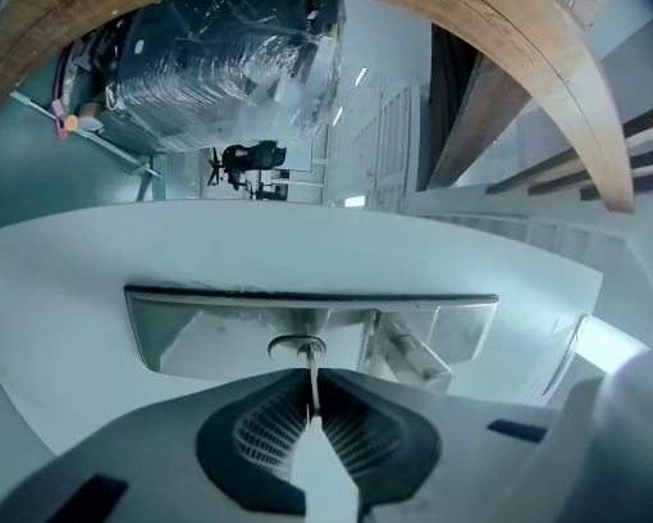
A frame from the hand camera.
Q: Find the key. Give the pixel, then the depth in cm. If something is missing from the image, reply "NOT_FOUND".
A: column 315, row 390, 9.2 cm
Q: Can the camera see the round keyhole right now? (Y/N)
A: Y.
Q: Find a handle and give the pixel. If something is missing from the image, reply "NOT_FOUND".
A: column 418, row 356
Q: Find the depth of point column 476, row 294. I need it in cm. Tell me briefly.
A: Maybe 13.1 cm.
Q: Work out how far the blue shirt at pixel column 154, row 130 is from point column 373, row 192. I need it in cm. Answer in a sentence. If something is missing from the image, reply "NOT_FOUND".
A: NOT_FOUND
